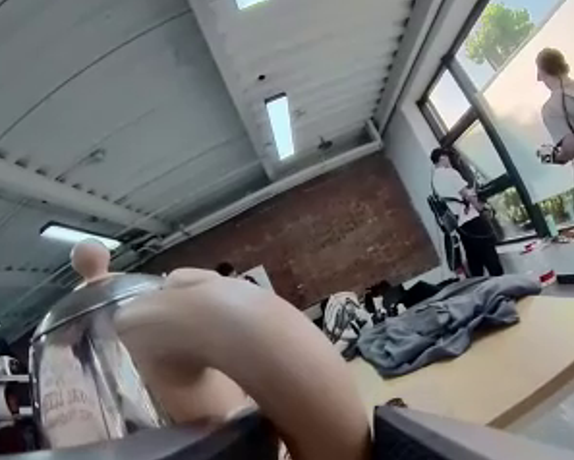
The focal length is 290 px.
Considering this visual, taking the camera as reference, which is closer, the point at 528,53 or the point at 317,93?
the point at 528,53

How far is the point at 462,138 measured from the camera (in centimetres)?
315.8

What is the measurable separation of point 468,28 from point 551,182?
1672 millimetres

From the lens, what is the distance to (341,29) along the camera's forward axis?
2.38 metres

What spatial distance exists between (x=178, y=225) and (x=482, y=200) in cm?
437.0

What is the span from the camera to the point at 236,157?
3.80m

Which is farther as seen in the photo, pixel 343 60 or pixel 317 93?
pixel 317 93

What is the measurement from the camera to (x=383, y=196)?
176.39 inches

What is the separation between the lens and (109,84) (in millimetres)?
1944

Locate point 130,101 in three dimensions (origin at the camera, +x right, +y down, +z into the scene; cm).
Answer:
(-127.4, -105.2, 221.0)

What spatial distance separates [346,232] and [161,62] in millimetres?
3293

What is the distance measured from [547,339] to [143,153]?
3.33 m

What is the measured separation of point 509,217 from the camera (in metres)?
2.85

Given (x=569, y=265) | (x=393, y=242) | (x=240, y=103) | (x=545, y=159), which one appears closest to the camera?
(x=545, y=159)

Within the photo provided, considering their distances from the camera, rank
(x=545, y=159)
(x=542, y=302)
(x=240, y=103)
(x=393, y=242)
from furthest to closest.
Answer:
(x=393, y=242)
(x=240, y=103)
(x=545, y=159)
(x=542, y=302)

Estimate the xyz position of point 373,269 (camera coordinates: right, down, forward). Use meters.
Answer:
(1.324, 0.594, 4.265)

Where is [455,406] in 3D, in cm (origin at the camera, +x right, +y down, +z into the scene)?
(22.9, 24.2, 31.4)

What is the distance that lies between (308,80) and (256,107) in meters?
0.61

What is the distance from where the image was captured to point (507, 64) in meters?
2.02

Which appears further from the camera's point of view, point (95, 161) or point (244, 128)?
point (244, 128)

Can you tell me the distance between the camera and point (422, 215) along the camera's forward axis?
4.30 m

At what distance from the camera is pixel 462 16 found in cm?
212.9

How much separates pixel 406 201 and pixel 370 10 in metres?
2.91
